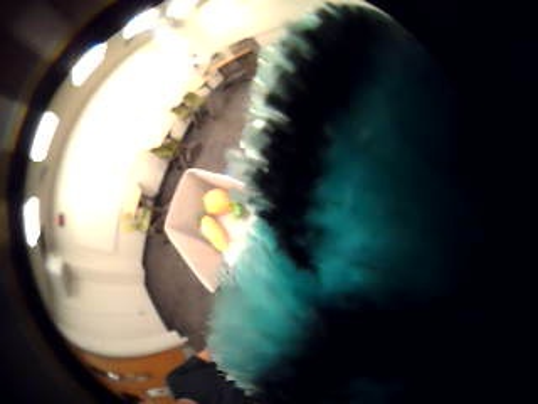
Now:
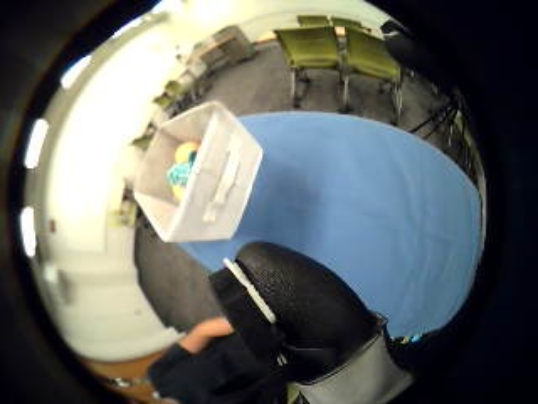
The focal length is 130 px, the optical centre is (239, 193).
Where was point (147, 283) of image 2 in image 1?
[153, 286]
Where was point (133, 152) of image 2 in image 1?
[150, 159]
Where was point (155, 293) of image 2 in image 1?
[161, 297]
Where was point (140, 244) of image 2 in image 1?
[150, 249]
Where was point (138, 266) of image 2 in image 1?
[146, 269]
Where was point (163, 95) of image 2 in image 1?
[181, 105]
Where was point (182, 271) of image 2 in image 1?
[191, 281]
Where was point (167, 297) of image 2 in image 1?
[173, 302]
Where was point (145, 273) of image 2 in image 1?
[153, 276]
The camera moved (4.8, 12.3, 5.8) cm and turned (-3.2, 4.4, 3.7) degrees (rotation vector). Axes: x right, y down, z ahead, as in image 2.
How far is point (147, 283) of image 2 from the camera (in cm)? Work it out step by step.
Match in image 1: (153, 286)
Lens distortion: too large to triangulate
Estimated depth ≈ 182.1 cm
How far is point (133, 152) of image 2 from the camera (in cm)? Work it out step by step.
Match in image 1: (150, 159)
Lens distortion: too large to triangulate
Estimated depth ≈ 208.3 cm
